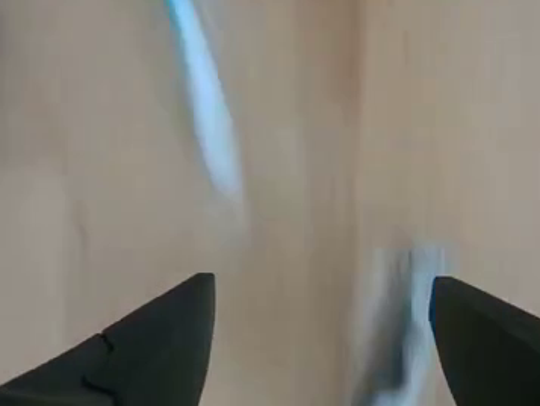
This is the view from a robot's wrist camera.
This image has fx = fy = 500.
[INFO] side shift to align with the blurred silvery tube at (389,358): 0.022 metres to the right
[INFO] the blurred silvery tube at (389,358) forward separation from fingertips along the approach axis: 0.034 metres
